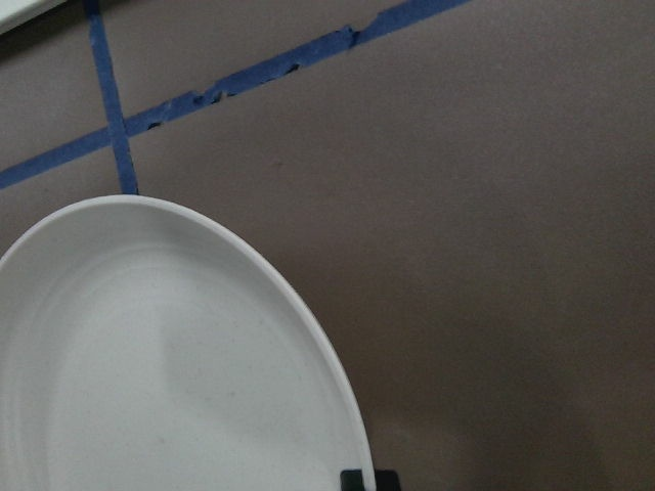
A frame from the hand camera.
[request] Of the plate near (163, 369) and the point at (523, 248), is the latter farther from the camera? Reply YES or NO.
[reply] NO
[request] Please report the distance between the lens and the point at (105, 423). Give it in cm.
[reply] 21.7cm
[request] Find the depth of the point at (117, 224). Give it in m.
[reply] 0.193m
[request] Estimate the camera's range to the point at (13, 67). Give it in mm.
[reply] 257mm
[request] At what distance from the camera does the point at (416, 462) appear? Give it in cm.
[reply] 18.8cm
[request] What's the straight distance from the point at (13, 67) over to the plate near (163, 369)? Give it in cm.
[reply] 18.9cm
